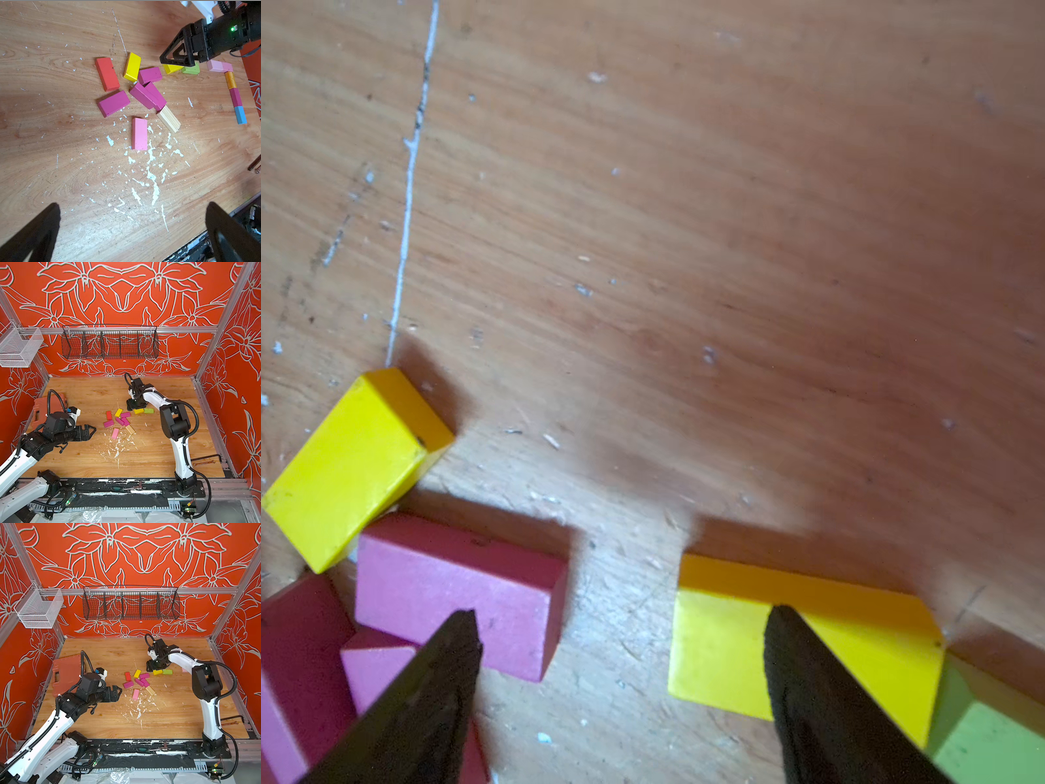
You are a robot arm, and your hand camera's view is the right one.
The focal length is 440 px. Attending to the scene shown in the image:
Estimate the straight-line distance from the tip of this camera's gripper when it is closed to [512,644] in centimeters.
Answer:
4.8

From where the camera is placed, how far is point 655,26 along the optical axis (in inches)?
4.26

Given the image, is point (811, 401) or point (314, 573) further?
point (314, 573)

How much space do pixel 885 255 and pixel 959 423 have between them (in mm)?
42

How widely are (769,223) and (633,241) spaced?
3.5 cm

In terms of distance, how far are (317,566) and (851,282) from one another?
0.174 m

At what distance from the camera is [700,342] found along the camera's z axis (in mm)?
118

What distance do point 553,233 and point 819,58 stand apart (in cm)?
7.5

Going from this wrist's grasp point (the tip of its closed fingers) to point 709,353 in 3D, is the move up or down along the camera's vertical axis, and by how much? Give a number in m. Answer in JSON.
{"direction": "up", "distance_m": 0.059}

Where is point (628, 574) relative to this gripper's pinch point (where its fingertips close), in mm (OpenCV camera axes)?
(-2, 1, 36)

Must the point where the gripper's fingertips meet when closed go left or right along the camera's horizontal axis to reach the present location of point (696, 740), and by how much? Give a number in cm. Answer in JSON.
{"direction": "right", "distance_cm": 1.8}

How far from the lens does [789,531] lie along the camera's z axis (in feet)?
0.397

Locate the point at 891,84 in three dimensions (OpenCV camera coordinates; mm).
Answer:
(54, -65, 103)

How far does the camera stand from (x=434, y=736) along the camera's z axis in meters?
0.075

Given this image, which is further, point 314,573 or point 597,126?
point 314,573

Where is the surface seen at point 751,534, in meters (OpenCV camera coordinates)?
(0.026, 0.036, 0.123)

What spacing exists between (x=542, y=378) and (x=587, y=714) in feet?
0.332

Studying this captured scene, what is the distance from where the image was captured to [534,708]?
14.4cm

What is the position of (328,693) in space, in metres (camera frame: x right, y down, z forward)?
(-0.105, 0.091, 0.136)

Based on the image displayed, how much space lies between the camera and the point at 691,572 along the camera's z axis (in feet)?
0.392

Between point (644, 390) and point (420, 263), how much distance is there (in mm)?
76

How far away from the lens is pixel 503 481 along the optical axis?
0.134 meters

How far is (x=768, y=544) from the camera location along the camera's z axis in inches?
4.83

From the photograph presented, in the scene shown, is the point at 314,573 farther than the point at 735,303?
Yes

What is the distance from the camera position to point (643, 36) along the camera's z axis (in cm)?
10.9
